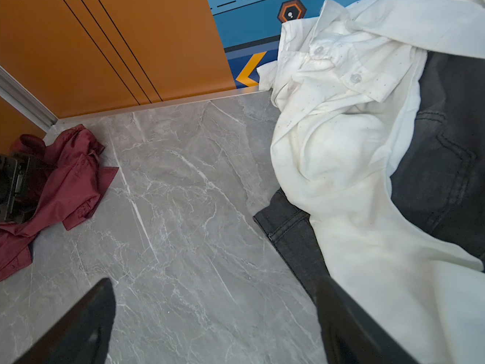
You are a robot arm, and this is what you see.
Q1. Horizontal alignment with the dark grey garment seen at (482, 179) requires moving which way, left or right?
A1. right

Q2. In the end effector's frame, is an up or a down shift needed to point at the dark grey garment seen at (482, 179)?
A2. down

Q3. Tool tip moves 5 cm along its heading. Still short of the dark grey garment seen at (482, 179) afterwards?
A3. yes

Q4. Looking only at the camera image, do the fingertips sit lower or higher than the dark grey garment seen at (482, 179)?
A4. lower

